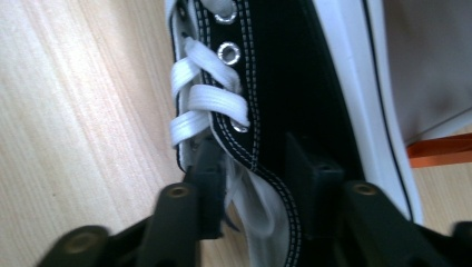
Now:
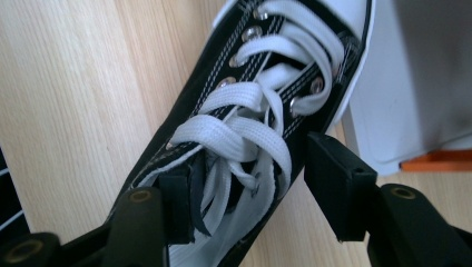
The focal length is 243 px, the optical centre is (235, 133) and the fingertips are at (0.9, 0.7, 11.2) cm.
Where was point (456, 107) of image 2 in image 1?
[431, 89]
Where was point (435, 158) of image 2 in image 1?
[416, 151]
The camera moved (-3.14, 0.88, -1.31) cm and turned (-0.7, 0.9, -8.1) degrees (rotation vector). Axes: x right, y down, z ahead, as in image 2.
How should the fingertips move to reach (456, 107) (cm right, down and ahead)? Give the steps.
Match in image 1: (431, 89)
Lens distortion: small
Without the rotation = (431, 89) rotated by (0.7, -0.9, 8.1) degrees = (429, 114)
Parallax in x = 429 - 456 = -27 px
Pixels from centre = 429 - 235 = 194 px
Depth = (focal length × move right - pixels from centre × move ahead) / parallax = (243 × (-3.14) - 194 × (-1.31)) / (-27) = (-763.02 - (-254.14)) / (-27) = -508.88 / (-27) = 18.8 cm
Right of the camera ≈ 17.3 cm
Down from the camera ≈ -2.0 cm
From the fingertips = (right, down, depth) - fingertips = (17.3, -2.0, 18.8) - (0.9, 0.7, 11.2) = (16.4, -2.7, 7.6) cm
Between the fingers? no
